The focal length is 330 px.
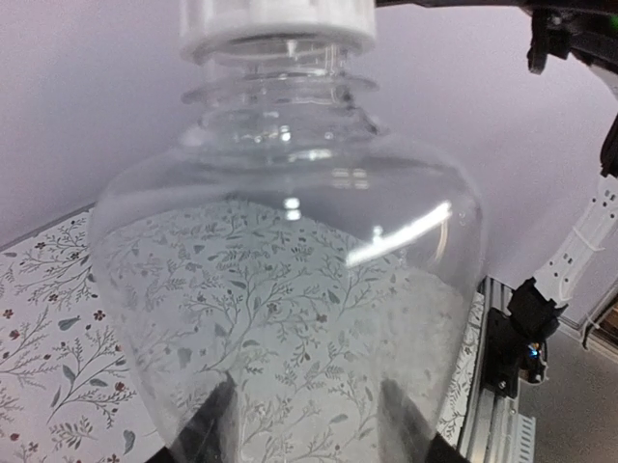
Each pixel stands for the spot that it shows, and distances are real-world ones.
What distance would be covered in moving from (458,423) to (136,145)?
742mm

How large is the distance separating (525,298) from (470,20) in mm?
490

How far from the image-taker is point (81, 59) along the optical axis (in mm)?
403

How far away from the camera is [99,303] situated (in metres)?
0.380

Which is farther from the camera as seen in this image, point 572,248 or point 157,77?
point 157,77

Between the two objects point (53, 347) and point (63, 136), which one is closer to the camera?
point (53, 347)

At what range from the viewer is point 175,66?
58.8 centimetres

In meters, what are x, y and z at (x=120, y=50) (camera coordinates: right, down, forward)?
(-0.326, -0.311, 0.458)

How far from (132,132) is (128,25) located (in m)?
0.215

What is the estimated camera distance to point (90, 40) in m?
0.398

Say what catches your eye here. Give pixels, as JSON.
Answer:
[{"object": "white cap", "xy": [278, 23]}, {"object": "plain bottle", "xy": [290, 270]}]

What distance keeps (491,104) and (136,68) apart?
0.666m

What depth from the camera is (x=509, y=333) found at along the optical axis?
1.451ft

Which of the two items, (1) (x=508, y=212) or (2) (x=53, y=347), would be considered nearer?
(2) (x=53, y=347)

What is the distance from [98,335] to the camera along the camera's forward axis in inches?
13.46

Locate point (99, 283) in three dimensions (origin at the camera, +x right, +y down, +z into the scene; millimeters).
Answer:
(-296, 80, 406)

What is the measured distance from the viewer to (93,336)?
0.338 meters

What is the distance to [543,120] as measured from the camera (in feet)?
1.578
